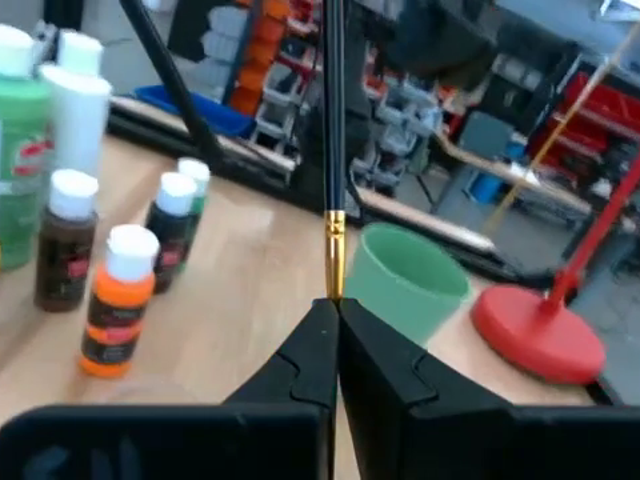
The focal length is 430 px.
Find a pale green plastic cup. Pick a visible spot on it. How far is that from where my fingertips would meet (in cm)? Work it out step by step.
Where the fingertips would meet: at (333, 316), depth: about 10.9 cm
Pale green plastic cup: at (400, 287), depth: about 28.1 cm
Forward = object depth - fingertip depth = 28.1 - 10.9 = 17.2 cm
Right of the fingertips: about 6.0 cm
Down from the fingertips: about 1.0 cm
Straight-line distance = sqrt(forward^2 + right^2 + down^2) = sqrt(17.2^2 + 6.0^2 + 1.0^2) = 18.2 cm
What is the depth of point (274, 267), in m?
0.46
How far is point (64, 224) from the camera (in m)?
0.27
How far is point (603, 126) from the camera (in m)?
3.69
